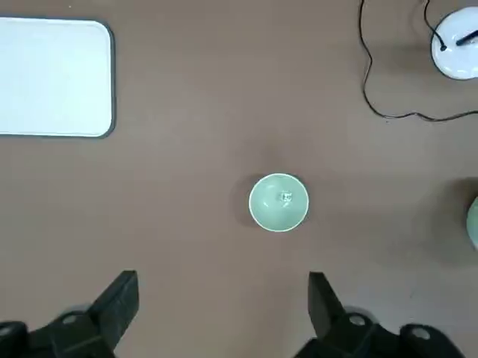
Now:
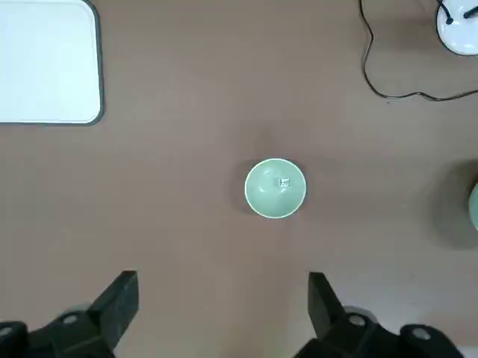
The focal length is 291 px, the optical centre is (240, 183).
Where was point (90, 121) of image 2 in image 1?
[101, 134]
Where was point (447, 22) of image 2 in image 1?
[441, 49]
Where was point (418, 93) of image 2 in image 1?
[415, 114]
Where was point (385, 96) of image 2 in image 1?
[384, 116]
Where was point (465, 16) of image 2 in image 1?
[458, 44]
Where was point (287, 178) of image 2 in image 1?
[290, 193]
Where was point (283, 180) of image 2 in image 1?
[286, 195]
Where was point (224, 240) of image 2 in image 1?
[227, 253]
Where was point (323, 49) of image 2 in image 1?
[325, 71]
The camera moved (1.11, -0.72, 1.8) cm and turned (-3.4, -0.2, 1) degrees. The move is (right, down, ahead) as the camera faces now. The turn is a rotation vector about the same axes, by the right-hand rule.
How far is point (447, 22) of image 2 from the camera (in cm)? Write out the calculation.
In image 1: (441, 49)
Lens distortion: small
Corrected for the turn = (441, 49) rotated by (3.4, 0.2, -1) degrees = (446, 23)
Shift in x = 446 - 447 = -1 px, too small to triangulate
Estimated depth ≈ 54.9 cm
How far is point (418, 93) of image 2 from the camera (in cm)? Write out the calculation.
In image 1: (415, 114)
Lens distortion: small
Corrected for the turn = (415, 114) rotated by (3.4, 0.2, -1) degrees = (418, 92)
Shift in y = 92 - 93 = -1 px, too small to triangulate
Estimated depth ≈ 58.6 cm
